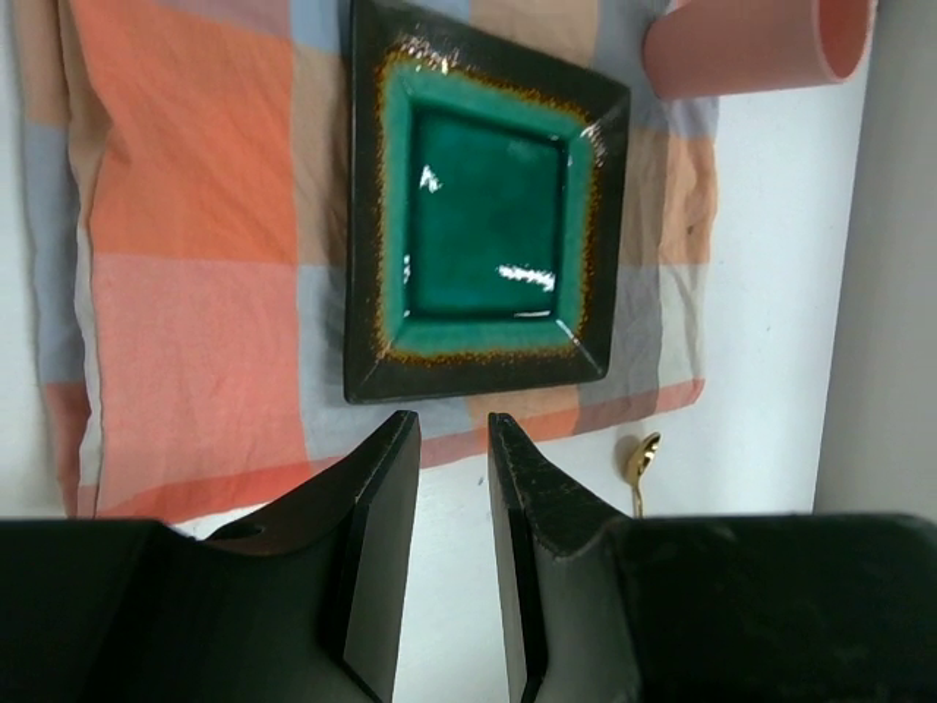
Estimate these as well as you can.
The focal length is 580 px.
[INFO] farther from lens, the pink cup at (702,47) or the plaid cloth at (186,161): the pink cup
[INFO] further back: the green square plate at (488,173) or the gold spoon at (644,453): the gold spoon
